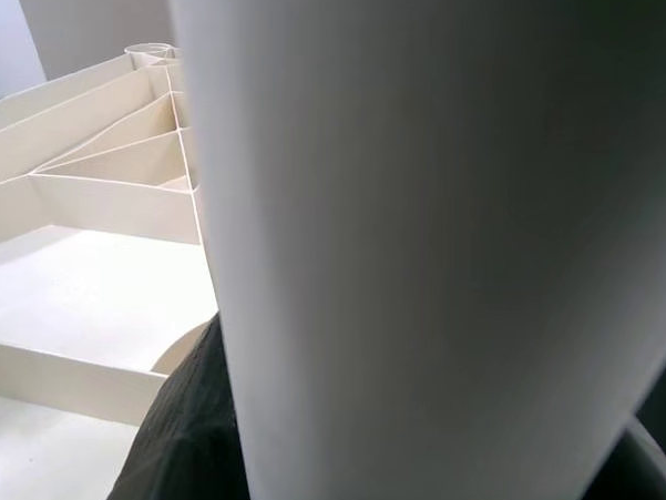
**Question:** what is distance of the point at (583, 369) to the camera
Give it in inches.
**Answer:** 2.2 inches

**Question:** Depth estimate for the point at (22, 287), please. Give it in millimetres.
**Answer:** 233 millimetres

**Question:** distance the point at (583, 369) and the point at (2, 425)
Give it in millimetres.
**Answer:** 208 millimetres

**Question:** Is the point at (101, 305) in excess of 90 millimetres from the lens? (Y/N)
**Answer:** Y

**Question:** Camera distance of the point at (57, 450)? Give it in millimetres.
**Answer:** 166 millimetres

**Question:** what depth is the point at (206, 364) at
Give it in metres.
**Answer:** 0.065 metres

